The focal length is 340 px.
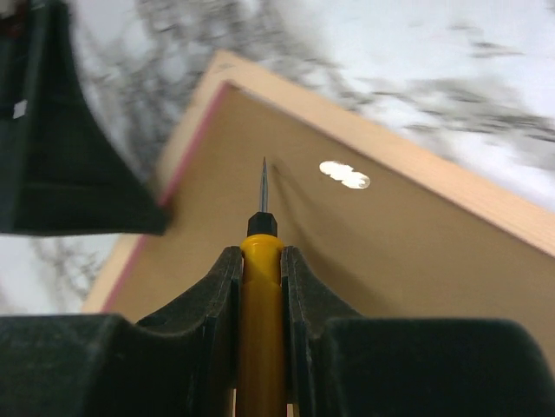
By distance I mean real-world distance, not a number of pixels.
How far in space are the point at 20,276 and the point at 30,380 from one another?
323 mm

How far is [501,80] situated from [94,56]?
28.3cm

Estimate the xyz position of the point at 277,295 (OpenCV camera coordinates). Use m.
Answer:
(-0.001, 0.029, 0.115)

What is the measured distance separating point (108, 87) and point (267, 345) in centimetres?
24.6

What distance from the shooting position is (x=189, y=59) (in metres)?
0.235

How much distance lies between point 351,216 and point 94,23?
25.7 cm

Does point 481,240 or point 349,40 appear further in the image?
point 349,40

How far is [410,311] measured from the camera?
167 mm

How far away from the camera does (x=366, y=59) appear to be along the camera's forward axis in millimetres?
192

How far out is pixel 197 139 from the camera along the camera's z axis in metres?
0.221

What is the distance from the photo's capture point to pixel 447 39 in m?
0.178

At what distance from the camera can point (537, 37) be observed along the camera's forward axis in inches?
6.45

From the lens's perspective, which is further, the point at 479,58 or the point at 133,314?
the point at 133,314

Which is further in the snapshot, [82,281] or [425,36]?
[82,281]

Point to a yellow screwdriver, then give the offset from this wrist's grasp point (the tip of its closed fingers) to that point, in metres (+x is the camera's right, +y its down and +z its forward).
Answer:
(260, 287), offset (-0.001, 0.007, -0.032)

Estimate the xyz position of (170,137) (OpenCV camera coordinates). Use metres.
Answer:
(-0.076, -0.050, 0.236)

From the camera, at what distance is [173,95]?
0.781 ft

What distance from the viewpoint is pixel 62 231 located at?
0.541 feet

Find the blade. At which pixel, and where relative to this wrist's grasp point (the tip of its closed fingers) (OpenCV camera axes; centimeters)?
(264, 182), offset (-0.3, -3.5, 4.4)
